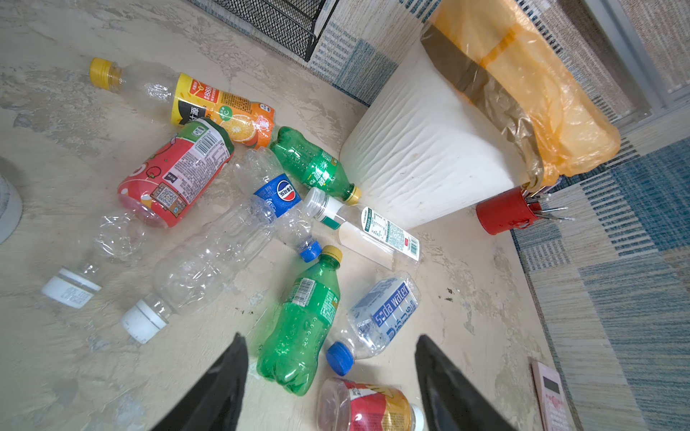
Rejecting the object shown higher in the frame, which of the yellow cap located at (99, 72) or the green bottle located at (288, 355) would be chosen?
[A] the yellow cap
[B] the green bottle
Answer: B
If this photo were printed and then turned round through a half circle, which side would the yellow cap located at (99, 72) be on, right or left?
[A] right
[B] left
Answer: A
Which of the green bottle located at (288, 355) or the yellow cap located at (99, 72) survives longer if the picture is cropped upward from its bottom?
[A] the green bottle
[B] the yellow cap
Answer: B
With x increasing rightward in the image, would sorting the list [the green bottle located at (288, 355), the yellow cap located at (99, 72)] by ascending x leave it unchanged?
[A] no
[B] yes
Answer: A
